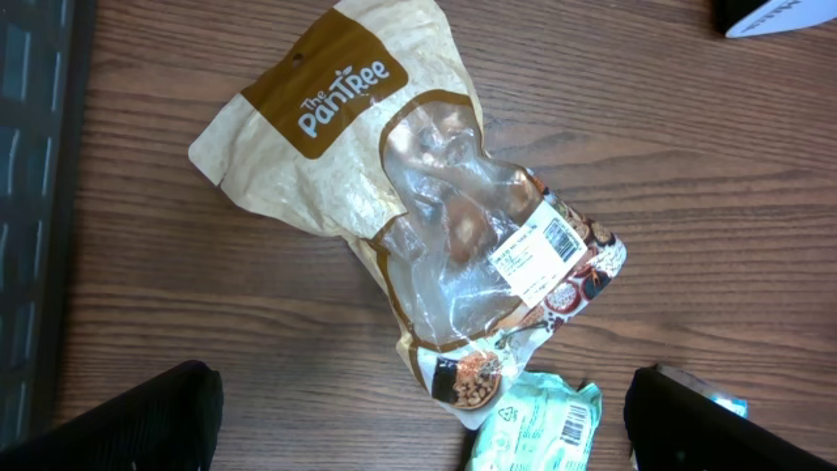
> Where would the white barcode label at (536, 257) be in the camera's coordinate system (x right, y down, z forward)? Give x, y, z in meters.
0.064, 0.011, 0.233
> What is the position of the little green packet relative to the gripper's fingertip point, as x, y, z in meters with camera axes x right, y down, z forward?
0.075, 0.080, 0.163
